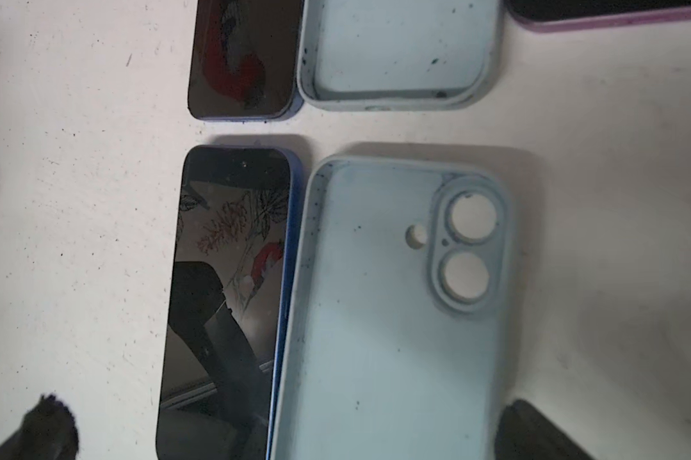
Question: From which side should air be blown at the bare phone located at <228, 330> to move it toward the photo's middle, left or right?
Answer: left

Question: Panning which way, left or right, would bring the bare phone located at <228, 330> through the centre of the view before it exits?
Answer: left

